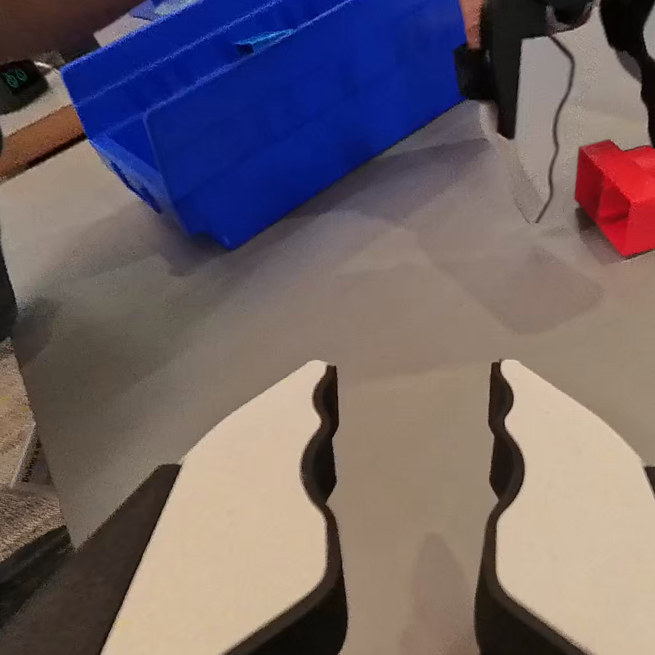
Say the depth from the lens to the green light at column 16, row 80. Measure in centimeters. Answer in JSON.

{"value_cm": 80.3}

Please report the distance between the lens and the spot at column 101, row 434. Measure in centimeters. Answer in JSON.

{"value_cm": 31.8}

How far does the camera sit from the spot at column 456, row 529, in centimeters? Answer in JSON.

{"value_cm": 19.5}

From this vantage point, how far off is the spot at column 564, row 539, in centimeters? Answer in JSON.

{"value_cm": 7.0}

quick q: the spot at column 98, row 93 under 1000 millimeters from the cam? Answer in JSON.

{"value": true}

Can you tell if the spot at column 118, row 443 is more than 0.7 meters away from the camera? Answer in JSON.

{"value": false}

